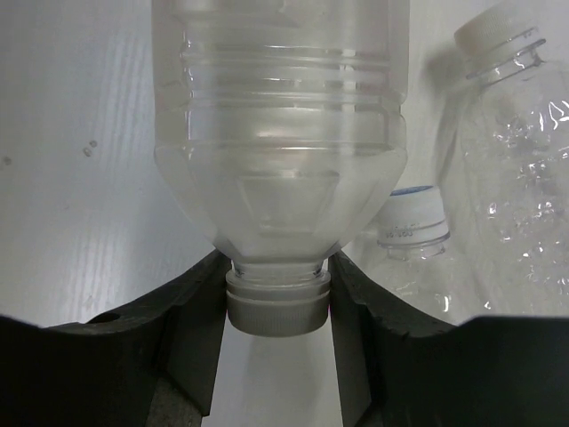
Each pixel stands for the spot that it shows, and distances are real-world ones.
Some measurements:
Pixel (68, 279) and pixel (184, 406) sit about 13.1 cm from each other.
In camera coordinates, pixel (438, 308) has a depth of 20.1 cm.
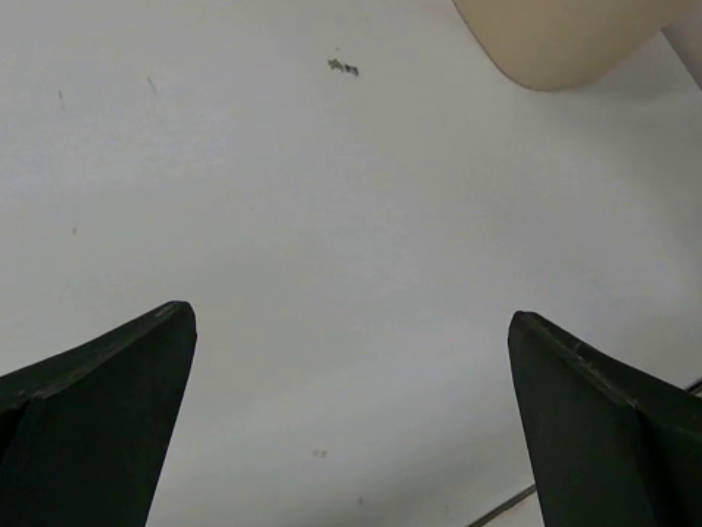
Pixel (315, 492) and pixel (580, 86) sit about 54.5 cm from each other.
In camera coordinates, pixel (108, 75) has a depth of 42.6 cm.
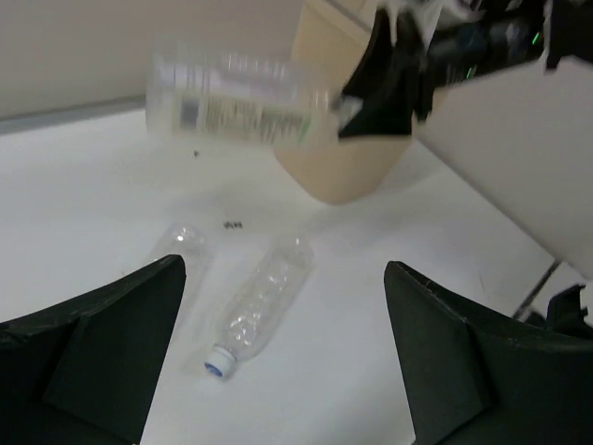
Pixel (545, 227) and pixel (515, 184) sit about 10.8 cm from each other.
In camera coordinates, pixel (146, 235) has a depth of 52.1 cm.
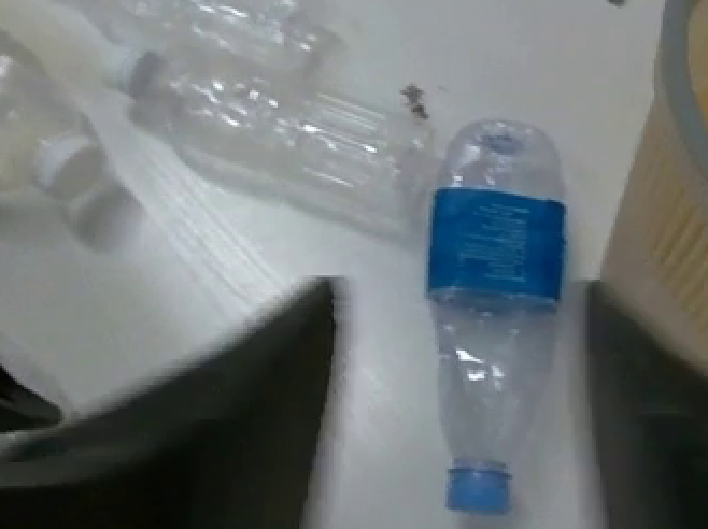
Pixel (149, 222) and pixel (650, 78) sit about 34.3 cm from each other.
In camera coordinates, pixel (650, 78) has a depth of 55.1 cm.
